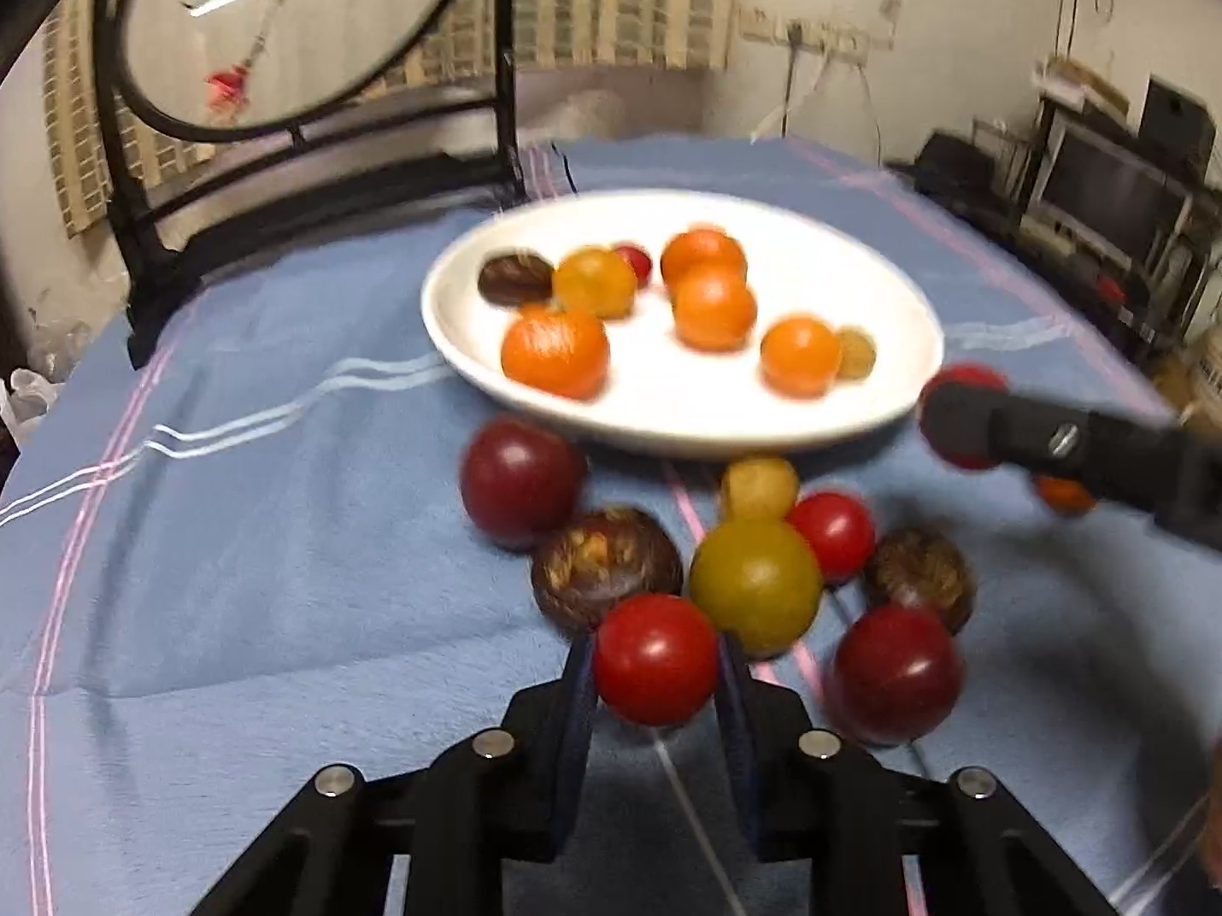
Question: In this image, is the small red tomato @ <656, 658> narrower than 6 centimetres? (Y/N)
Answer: Y

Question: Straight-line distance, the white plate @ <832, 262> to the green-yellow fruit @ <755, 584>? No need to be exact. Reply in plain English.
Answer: The actual distance between the white plate @ <832, 262> and the green-yellow fruit @ <755, 584> is close to 25 centimetres.

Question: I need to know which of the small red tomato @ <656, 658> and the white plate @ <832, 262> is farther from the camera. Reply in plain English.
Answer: Of the two, the small red tomato @ <656, 658> and the white plate @ <832, 262>, the farther is the white plate.

